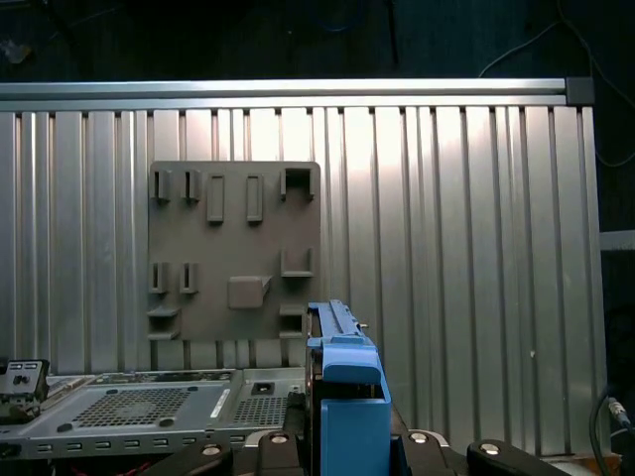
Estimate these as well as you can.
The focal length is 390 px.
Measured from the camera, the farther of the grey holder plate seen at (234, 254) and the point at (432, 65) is the point at (432, 65).
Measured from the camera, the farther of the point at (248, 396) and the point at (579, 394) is the point at (579, 394).
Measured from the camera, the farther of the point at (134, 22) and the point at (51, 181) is the point at (134, 22).
